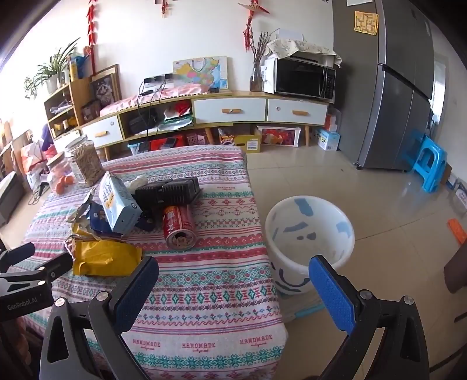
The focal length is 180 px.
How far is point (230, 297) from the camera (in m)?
0.217
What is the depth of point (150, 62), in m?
0.912
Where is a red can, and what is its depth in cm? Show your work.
Pixel: (177, 221)
Opposite edges: (174, 205), (183, 250)
Apparent size = √((183 − 174)² + (250 − 205)²) = 46 px
Physical size ≈ 7.1 cm
Distance from the camera = focal length × physical size ÷ apparent size = 180 × 7.1 ÷ 46 = 27.8 cm
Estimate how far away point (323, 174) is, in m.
1.006
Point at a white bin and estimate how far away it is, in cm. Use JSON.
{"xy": [303, 227], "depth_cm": 43.6}
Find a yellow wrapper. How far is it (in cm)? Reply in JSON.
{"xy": [102, 257], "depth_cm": 20.5}
